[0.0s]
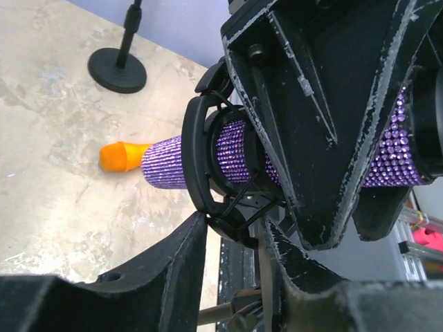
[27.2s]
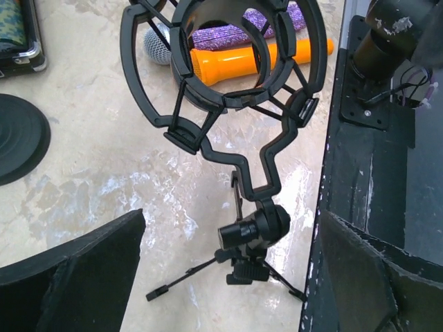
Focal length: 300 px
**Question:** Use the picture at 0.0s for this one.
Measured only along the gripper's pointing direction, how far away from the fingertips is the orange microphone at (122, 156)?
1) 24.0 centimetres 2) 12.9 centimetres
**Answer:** 1) 24.0 centimetres

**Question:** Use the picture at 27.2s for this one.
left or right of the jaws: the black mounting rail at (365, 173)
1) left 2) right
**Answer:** 2) right

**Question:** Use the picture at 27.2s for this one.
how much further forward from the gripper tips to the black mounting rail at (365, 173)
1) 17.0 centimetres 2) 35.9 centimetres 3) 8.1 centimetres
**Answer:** 1) 17.0 centimetres

